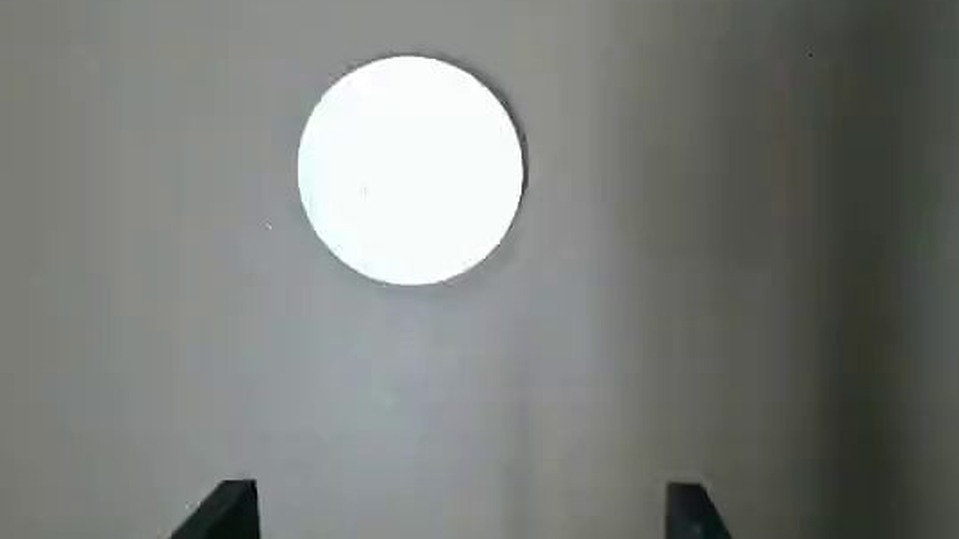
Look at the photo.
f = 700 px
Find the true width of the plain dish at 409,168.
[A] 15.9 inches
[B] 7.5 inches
[B]

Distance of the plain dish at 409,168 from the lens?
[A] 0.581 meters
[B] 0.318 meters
[A]

